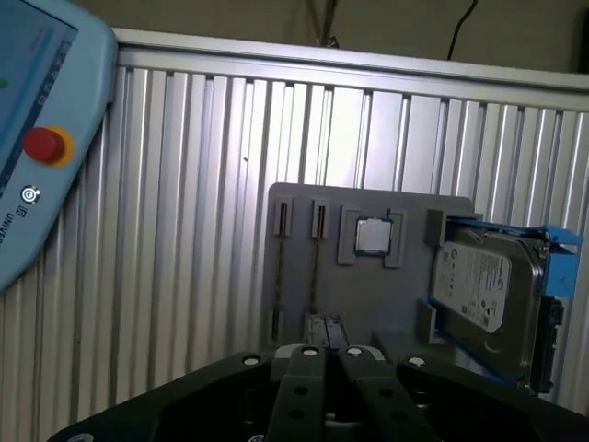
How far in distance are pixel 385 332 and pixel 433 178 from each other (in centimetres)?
16.5

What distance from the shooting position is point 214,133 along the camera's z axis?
1.194 feet

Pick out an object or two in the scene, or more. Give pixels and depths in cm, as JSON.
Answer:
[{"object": "ram", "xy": [317, 266], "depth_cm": 36.5}, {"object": "red button", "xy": [41, 143], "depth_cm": 31.1}, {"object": "grey holder plate", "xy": [369, 295], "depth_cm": 37.1}]

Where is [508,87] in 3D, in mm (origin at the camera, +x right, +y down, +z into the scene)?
(216, -140, 364)

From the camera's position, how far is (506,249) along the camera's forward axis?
10.00 inches

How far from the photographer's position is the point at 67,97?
326mm

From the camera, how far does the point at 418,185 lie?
0.370 metres

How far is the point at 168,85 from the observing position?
363 mm

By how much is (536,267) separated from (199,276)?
294 millimetres

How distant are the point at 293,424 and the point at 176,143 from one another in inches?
13.28

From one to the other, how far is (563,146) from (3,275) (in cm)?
56.9

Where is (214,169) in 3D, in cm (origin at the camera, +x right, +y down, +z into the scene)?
(-8.1, -5.6, 36.7)

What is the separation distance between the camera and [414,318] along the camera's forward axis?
1.226 ft

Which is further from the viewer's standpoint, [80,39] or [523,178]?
[523,178]

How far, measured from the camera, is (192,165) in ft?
1.202

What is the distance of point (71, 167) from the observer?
0.333 meters
